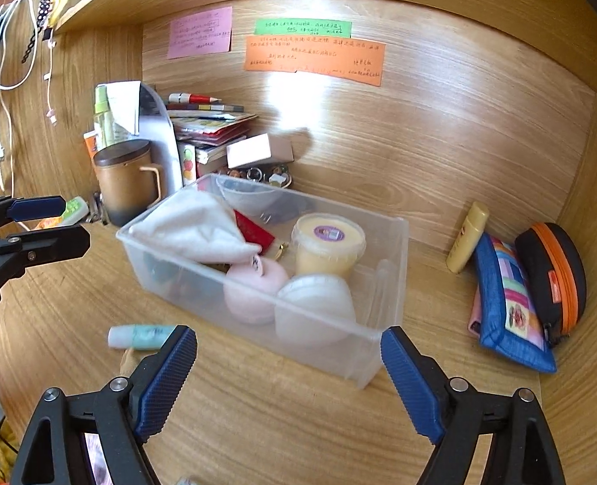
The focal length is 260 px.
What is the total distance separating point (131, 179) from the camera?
1.015 feet

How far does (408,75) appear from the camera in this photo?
0.907 feet

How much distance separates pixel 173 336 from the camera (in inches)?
3.74

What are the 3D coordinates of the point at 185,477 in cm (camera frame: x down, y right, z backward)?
(16.3, -7.8, -11.8)

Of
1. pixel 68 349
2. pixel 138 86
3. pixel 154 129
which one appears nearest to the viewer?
pixel 68 349

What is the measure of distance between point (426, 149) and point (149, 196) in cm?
40.2

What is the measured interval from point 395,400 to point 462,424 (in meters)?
0.168

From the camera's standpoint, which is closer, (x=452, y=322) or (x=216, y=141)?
(x=452, y=322)

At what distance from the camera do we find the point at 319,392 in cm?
19.3

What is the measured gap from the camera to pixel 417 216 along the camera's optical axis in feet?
1.218

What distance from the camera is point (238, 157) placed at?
1.169ft

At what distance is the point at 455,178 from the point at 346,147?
0.543 ft

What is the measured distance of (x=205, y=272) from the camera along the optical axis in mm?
186

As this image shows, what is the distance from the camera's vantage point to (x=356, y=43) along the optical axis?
276 millimetres

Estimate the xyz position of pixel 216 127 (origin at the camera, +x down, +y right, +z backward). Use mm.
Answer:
(-153, -105, -315)

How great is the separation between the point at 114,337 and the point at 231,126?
12.22 inches

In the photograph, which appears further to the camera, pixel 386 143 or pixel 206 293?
pixel 386 143

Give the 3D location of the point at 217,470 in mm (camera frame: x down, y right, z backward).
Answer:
(159, -55, -128)

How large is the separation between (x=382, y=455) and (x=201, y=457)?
0.449ft

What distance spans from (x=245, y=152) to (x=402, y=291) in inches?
10.83

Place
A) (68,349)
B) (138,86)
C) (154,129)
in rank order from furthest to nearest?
(154,129) > (138,86) > (68,349)

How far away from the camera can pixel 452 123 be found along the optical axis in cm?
28.5

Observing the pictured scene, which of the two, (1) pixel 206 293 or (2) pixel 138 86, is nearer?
(1) pixel 206 293
